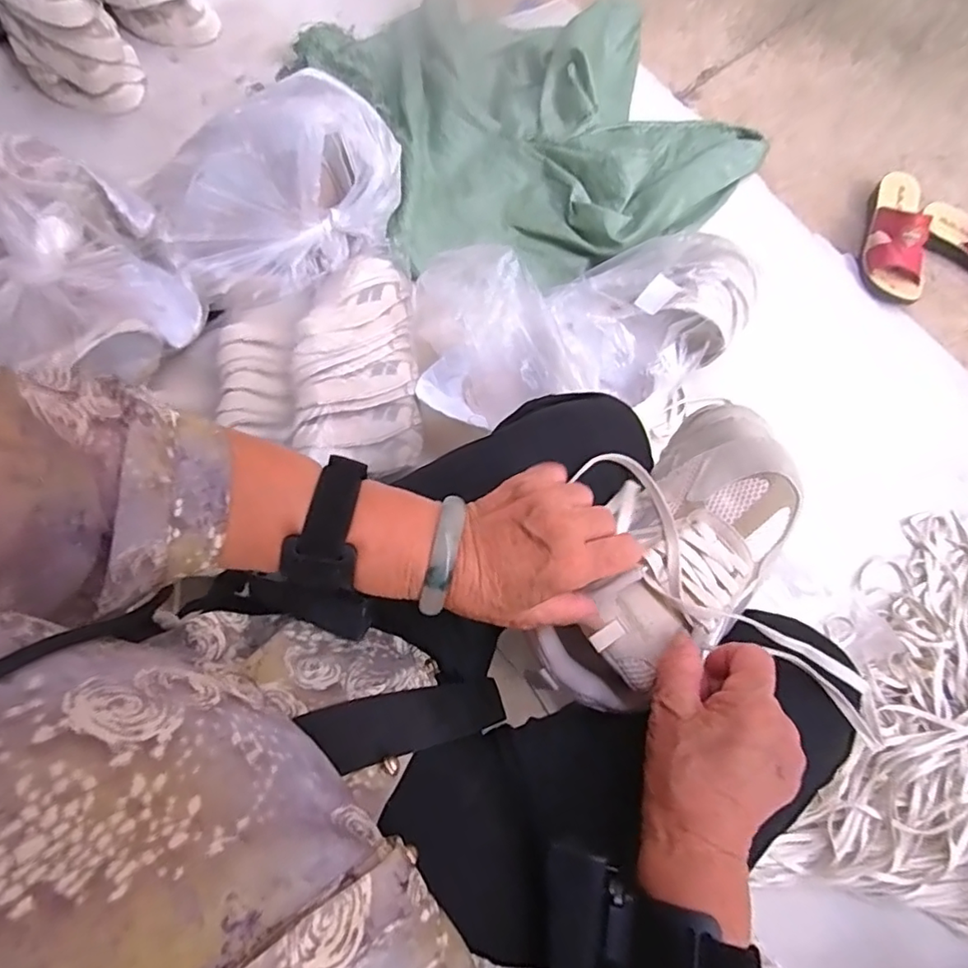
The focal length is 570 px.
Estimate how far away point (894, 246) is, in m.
0.867
